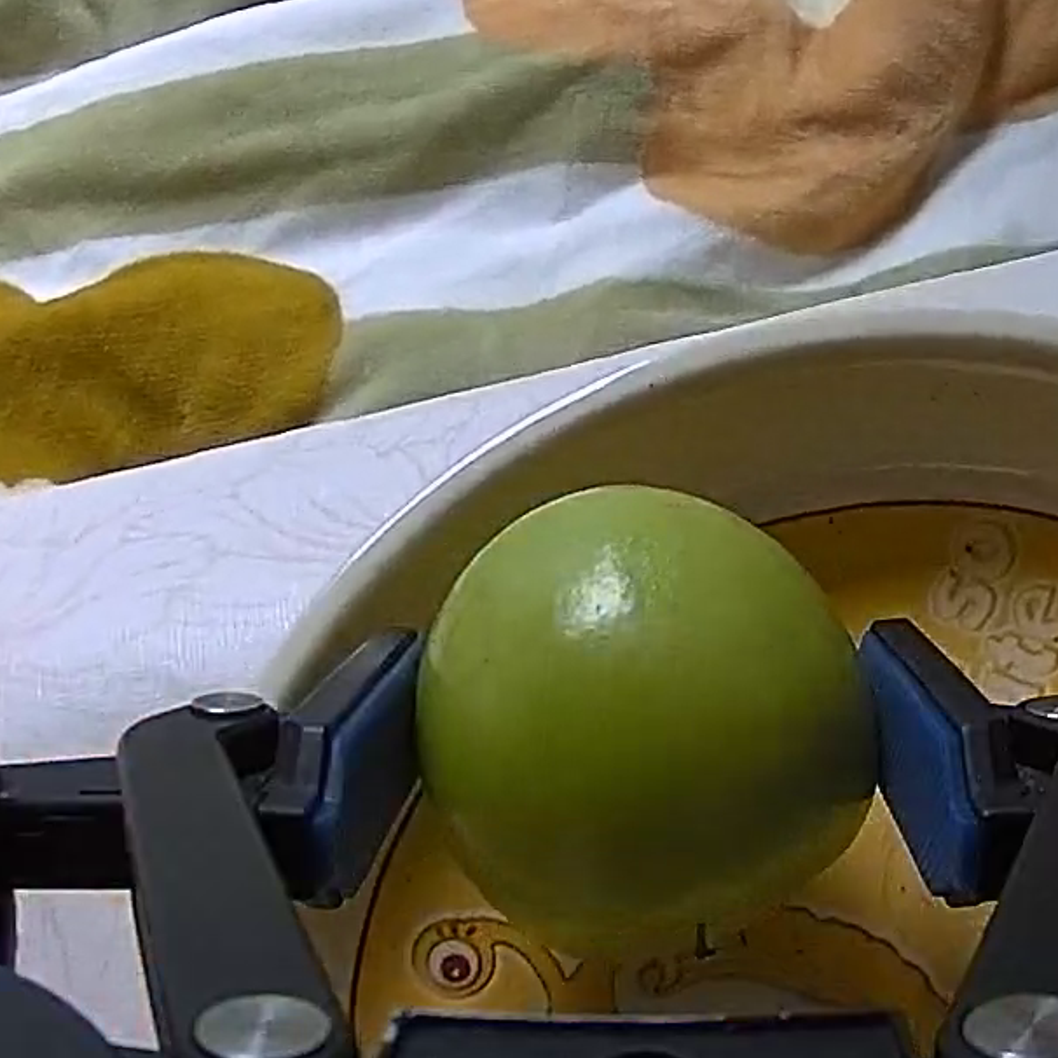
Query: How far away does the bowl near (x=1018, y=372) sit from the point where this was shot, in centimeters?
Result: 18.8 cm.
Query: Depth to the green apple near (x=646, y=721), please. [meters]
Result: 0.122 m.
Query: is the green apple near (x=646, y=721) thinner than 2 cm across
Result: Nope.
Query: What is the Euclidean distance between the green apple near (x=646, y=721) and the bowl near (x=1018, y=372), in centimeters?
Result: 9.2 cm.
